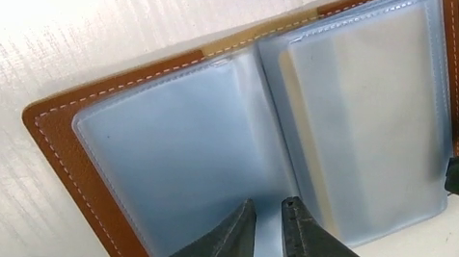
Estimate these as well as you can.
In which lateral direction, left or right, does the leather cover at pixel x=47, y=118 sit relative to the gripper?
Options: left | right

left

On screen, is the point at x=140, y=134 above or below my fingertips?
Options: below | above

above

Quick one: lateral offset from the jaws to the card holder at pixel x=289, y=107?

Right 1.0 cm.

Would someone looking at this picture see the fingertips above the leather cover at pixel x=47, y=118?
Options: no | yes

no

